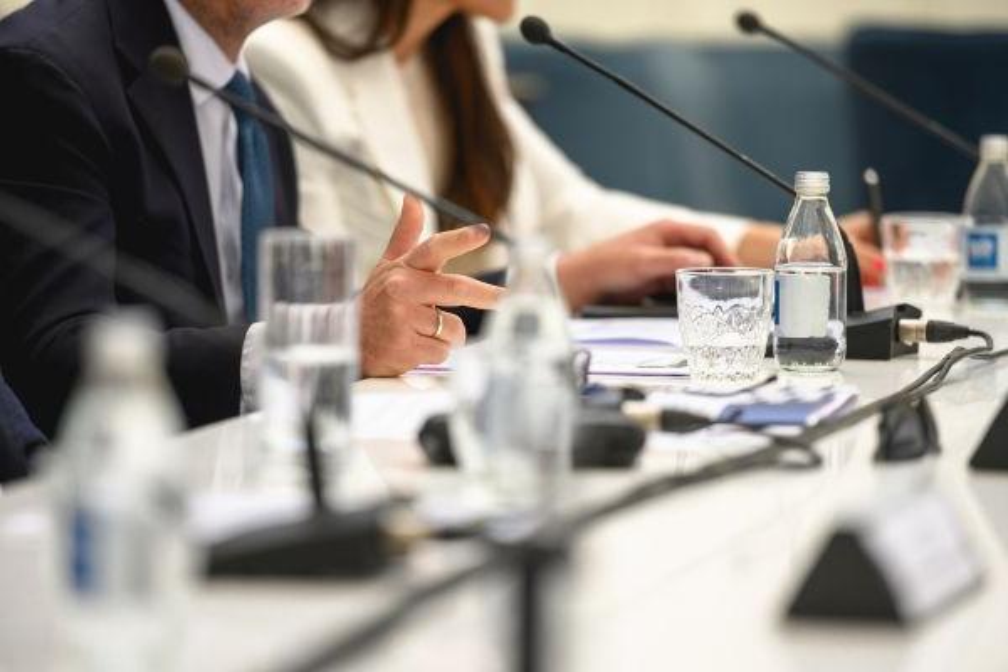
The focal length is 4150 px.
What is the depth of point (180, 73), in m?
3.326
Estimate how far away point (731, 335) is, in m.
3.501
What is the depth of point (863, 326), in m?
3.674
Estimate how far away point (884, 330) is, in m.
3.639
